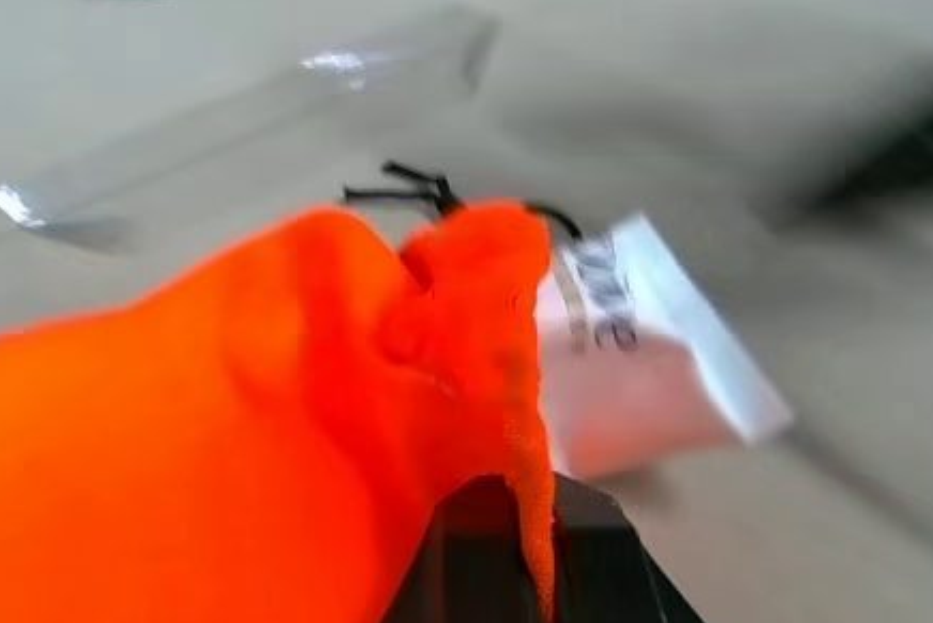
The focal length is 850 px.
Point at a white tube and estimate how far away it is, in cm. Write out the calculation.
Location: (649, 362)
Edge pixels: (624, 222), (676, 454)
Apparent size = √((676 − 624)² + (454 − 222)²) = 238 px
Actual size ≈ 3.9 cm
Depth = focal length × actual size / apparent size = 850 × 3.9 / 238 = 13.9 cm
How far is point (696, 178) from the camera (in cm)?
21.0
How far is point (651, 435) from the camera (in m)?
0.132
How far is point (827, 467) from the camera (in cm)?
15.0
